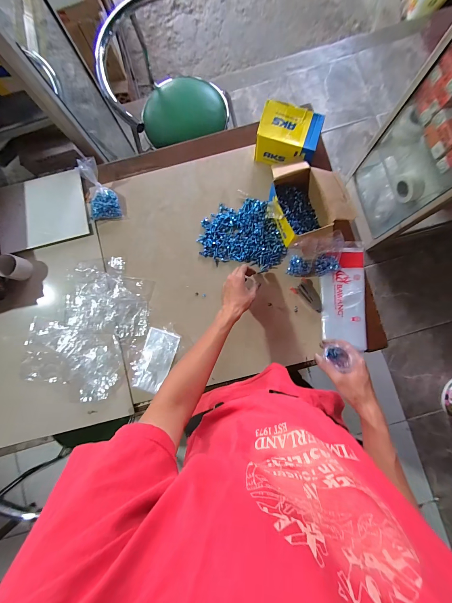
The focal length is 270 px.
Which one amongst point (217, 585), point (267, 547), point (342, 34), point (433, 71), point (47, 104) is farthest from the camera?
point (342, 34)

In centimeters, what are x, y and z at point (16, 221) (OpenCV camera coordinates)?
(-61.8, -23.7, 78.4)

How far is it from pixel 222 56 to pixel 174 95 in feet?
3.827

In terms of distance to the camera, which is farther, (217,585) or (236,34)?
(236,34)

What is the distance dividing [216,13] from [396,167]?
1.841 meters

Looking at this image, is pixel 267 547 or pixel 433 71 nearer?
pixel 267 547

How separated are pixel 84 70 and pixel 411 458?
215.0cm

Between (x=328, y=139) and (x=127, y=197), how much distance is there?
129.9cm

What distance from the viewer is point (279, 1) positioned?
1.847m

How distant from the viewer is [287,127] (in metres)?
0.630

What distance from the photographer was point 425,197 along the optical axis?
99.8 centimetres

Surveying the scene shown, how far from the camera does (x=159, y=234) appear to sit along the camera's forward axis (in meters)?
0.702

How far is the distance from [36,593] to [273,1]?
112.54 inches

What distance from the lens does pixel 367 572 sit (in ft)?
0.638

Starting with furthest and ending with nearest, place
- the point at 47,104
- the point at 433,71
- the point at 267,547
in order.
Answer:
the point at 433,71, the point at 47,104, the point at 267,547

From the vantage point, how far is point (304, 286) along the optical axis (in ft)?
2.230

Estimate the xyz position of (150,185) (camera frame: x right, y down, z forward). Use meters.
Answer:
(-0.198, -0.306, 0.699)

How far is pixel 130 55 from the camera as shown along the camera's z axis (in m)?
1.799

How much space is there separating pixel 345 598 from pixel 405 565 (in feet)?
0.213

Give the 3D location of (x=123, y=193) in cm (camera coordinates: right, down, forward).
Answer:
(-27.8, -29.3, 71.8)

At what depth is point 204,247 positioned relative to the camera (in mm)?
700

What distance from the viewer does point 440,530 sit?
130.7 centimetres

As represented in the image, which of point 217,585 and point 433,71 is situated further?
point 433,71
